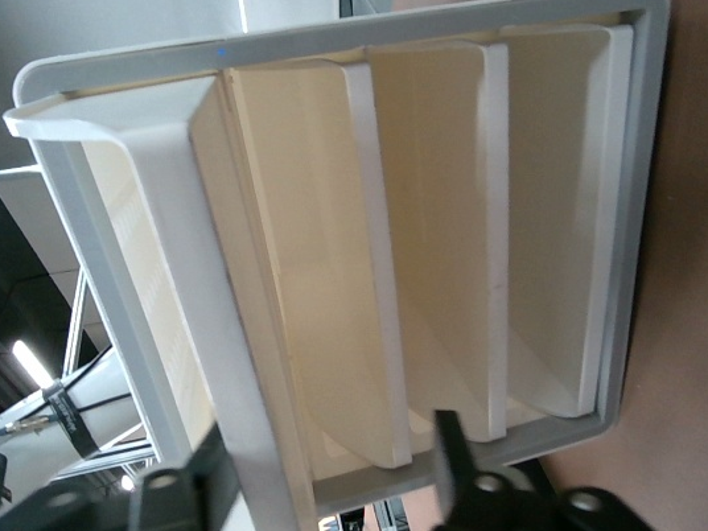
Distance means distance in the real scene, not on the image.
The vector from point (259,50) to point (357,49) has a length of 41 millimetres.
The photo places point (258,337) at a depth of 139 millimetres.
The vector from point (592,385) to point (258,337) has a length of 280 millimetres.
The distance from the camera to point (259,50) is 207 millimetres.
For point (163,218) versus point (583,204), closer to the camera is point (163,218).
